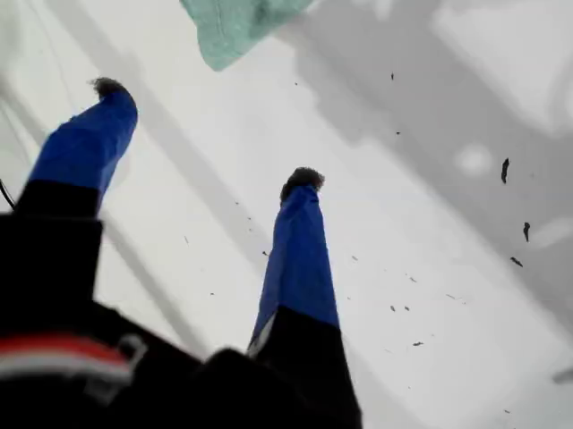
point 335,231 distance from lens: 25.6 centimeters
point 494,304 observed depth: 21.8 centimeters
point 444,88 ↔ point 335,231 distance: 10.1 centimeters
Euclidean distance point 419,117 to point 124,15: 20.3 centimeters
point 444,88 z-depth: 18.5 centimeters
